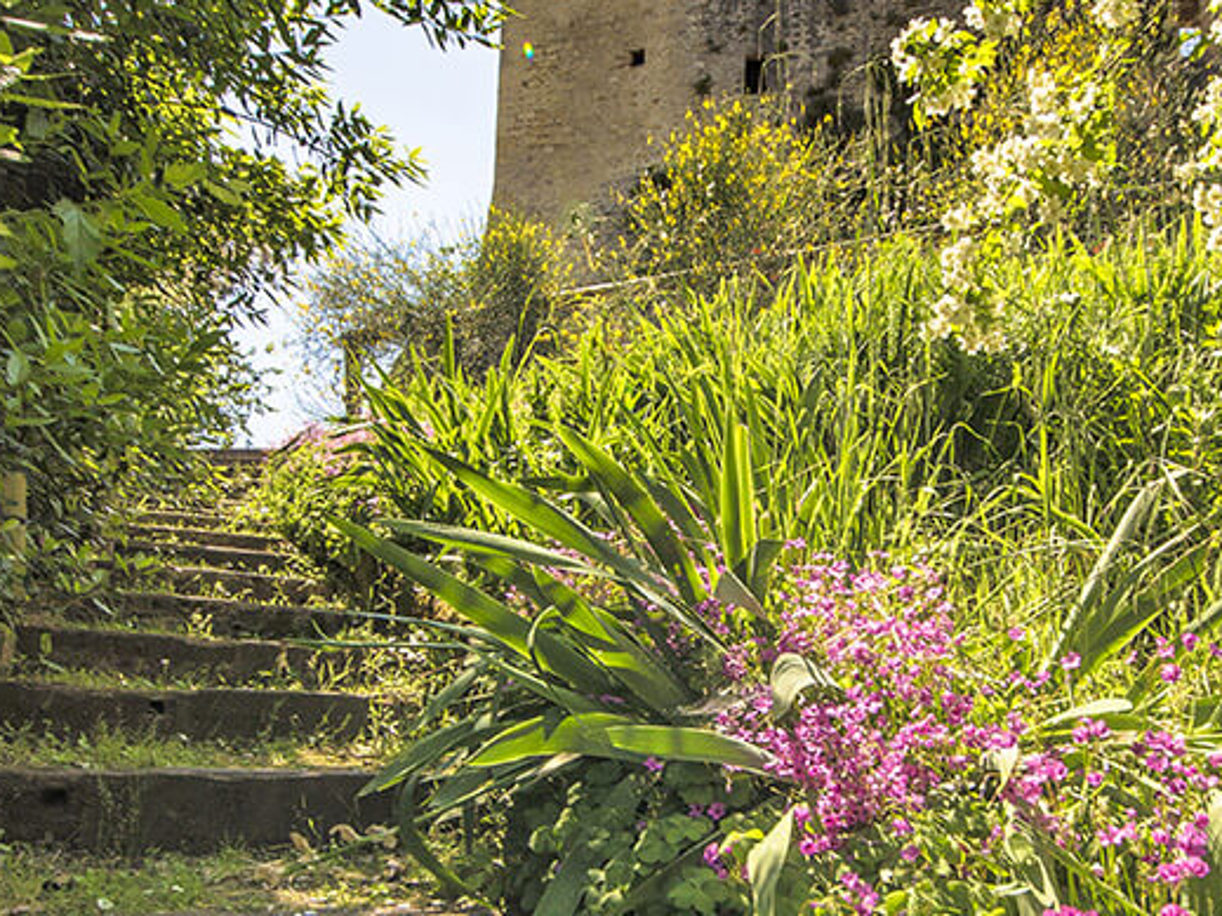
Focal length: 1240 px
**From where this photo was taken, how far away is the purple flower cluster at <869, 705>?
A. 1.6 metres B. 0.8 metres**
A

**How far into the scene is the long strap-shaped leaf at <618, 742>, counting from the camera?
A. 1.6 metres B. 2.7 metres**
A

